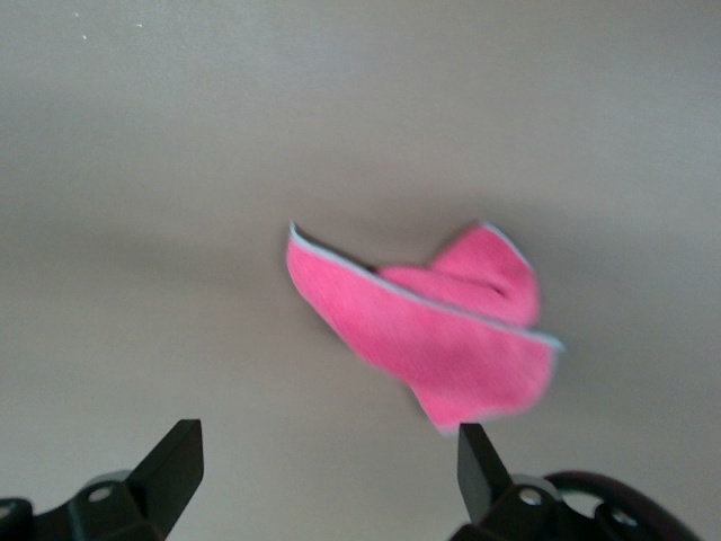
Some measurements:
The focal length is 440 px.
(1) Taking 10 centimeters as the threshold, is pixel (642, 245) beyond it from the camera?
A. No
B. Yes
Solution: B
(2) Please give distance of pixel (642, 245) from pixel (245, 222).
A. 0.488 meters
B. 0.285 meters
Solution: B
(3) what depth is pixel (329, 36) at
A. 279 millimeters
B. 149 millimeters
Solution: A
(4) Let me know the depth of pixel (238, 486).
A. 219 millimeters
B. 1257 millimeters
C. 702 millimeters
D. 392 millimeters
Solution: D
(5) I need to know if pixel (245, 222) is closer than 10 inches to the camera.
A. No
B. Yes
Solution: A
